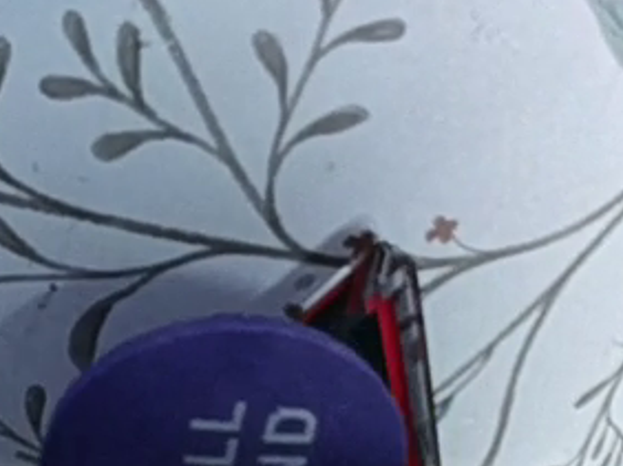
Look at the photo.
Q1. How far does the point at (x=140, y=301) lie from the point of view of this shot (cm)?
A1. 9.5 cm from the camera.

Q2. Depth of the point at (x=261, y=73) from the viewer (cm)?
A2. It's roughly 8.7 cm from the lens.

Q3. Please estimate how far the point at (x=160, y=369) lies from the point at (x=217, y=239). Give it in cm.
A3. I get 1.9 cm.

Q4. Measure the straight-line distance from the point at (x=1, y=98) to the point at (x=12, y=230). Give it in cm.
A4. They're about 1.7 cm apart.

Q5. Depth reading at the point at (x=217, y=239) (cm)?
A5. Approximately 9.4 cm.

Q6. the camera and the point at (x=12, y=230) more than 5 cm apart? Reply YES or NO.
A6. YES

